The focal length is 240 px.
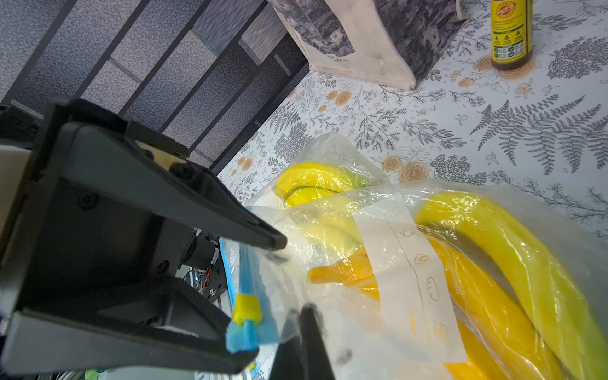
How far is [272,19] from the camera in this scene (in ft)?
2.076

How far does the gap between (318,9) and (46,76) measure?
610 millimetres

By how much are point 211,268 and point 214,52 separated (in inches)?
20.17

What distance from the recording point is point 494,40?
0.324 meters

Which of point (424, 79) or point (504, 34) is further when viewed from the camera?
point (424, 79)

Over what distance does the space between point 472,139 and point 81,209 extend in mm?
408

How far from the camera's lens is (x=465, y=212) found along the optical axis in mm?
227

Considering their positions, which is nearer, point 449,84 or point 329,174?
point 329,174

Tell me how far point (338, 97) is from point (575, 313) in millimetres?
485

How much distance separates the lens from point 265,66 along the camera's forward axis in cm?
68.6

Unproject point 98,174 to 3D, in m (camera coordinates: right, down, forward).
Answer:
(-0.073, -0.005, 0.081)

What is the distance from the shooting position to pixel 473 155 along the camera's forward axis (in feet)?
1.064

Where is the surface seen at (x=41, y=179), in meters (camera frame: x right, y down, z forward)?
(-0.094, -0.004, 0.081)

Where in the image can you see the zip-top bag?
(395, 265)

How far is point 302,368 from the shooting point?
0.222 ft

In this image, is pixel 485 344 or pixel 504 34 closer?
pixel 485 344

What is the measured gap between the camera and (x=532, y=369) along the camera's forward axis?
164 mm

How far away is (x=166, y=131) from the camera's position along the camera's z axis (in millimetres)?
668
